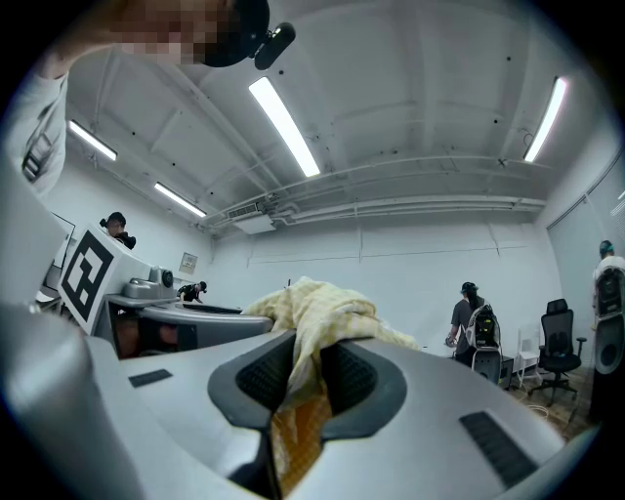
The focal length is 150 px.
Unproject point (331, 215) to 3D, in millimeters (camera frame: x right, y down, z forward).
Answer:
(301, -624, 2343)

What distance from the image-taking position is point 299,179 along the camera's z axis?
2649 mm

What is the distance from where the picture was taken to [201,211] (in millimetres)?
2505

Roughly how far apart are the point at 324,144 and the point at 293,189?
1069 millimetres

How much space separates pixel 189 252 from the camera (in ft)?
11.252

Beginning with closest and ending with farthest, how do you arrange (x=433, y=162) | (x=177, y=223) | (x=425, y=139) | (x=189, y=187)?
(x=425, y=139), (x=433, y=162), (x=189, y=187), (x=177, y=223)

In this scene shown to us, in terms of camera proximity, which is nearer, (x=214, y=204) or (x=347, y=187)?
(x=347, y=187)

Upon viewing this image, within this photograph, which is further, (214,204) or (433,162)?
(214,204)

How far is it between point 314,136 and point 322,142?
0.156m

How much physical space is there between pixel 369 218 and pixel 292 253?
1.615 meters

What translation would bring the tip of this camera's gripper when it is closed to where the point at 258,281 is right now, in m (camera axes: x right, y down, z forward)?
(-1.159, 0.546, 2.899)

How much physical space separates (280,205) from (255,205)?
475mm

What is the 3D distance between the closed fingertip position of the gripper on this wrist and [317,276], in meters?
2.439

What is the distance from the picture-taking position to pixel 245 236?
12.211 feet

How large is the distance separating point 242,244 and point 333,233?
2424 millimetres

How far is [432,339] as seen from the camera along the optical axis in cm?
150.8

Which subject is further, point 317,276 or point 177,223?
point 177,223

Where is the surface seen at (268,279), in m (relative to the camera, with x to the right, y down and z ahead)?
(-0.919, 0.535, 2.918)

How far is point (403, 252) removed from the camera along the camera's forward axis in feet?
6.856

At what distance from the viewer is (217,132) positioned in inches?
59.74

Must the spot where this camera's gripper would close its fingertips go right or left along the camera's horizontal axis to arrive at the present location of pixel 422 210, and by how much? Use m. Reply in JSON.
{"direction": "right", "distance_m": 1.627}

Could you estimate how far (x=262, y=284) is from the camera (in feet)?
9.623

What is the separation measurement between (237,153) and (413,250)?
3.143 meters

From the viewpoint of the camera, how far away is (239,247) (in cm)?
366.2

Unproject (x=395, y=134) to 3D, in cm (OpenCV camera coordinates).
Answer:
(126.5, -184.6, 173.5)

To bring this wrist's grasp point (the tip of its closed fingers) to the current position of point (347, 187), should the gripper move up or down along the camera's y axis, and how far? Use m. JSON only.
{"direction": "up", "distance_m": 1.161}

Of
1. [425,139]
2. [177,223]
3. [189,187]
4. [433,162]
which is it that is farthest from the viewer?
[177,223]
